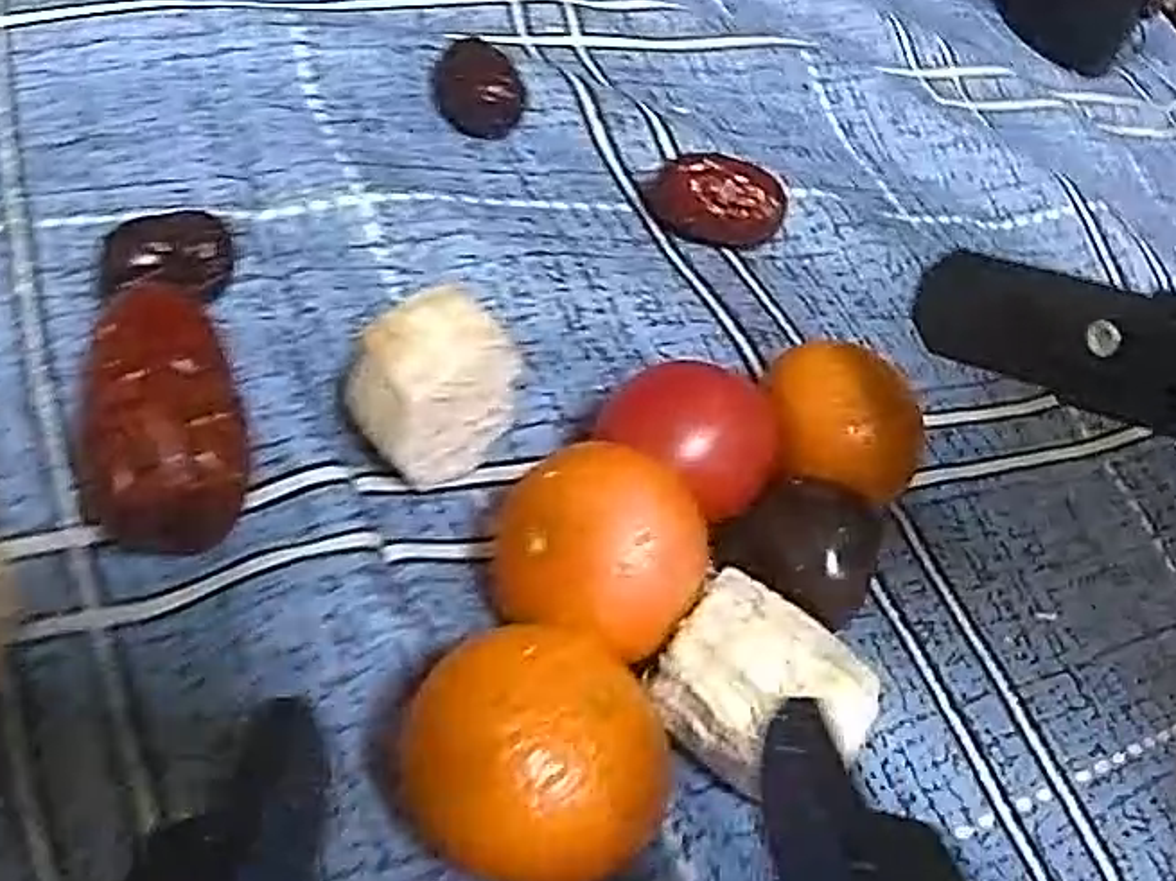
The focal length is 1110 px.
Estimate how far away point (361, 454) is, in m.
0.186
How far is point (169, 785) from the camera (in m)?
0.140
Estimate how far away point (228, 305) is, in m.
0.201
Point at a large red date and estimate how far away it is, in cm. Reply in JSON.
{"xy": [166, 438], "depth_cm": 15.1}
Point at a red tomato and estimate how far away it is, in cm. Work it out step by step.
Pixel: (693, 415)
Opposite edges: (632, 377), (769, 479)
Size in pixels = √((769 − 632)² + (479 − 377)²) = 171 px
Actual size ≈ 2.9 cm
Distance = focal length × actual size / size in pixels = 1110 × 2.9 / 171 = 18.8 cm
